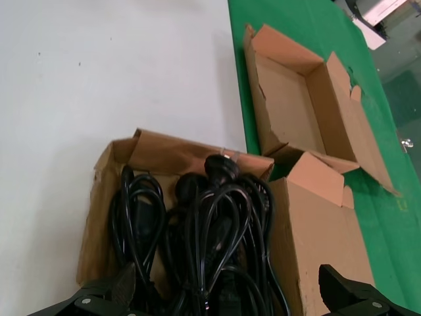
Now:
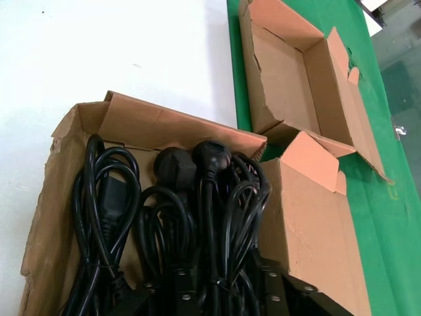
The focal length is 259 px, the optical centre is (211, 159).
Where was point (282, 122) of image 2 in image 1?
[287, 144]
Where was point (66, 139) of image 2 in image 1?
[104, 170]
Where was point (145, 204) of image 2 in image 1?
[169, 223]
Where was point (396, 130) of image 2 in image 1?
[402, 142]
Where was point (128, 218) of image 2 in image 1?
[156, 236]
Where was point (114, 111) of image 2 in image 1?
[142, 145]
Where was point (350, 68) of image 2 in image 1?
[352, 86]
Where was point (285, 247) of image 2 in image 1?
[294, 258]
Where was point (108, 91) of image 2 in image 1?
[137, 129]
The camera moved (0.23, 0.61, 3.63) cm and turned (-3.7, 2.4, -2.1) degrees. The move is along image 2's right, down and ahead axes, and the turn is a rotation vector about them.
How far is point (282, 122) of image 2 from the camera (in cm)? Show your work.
Same point in image 1: (287, 144)
Lens distortion: small
With the camera's turn undone = (287, 144) rotated by (3.7, -2.4, 2.1) degrees = (277, 130)
Disparity in y = 130 - 122 = 8 px, too small to triangulate
Depth by eye ≈ 31.6 cm
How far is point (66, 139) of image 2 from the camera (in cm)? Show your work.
Same point in image 1: (104, 170)
Lens distortion: small
With the camera's turn undone = (104, 170) rotated by (3.7, -2.4, 2.1) degrees = (91, 149)
Disparity in x = 91 - 66 = 25 px
Pixels from centre = 91 - 211 = -120 px
Depth = (focal length × move right - pixels from centre × move ahead) / disparity = (259 × 0.23 - (-120) × 3.63) / 25 = (59.57 - (-435.6)) / 25 = 495.17 / 25 = 19.8 cm
